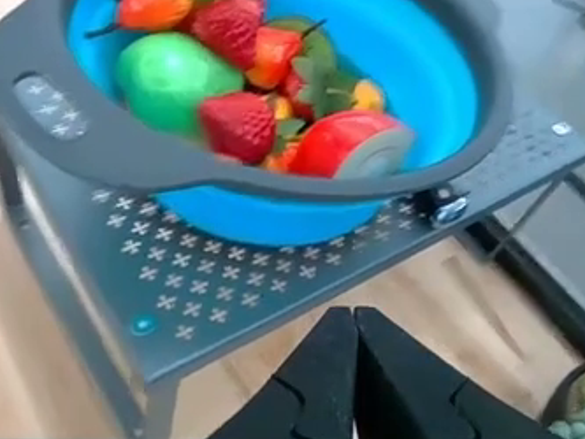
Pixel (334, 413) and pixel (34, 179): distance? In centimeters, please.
24.3 centimeters.
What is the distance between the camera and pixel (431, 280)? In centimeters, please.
45.6 centimeters.
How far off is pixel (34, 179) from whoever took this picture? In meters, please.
0.268 meters.
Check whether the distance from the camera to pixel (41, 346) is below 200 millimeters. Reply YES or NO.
NO.
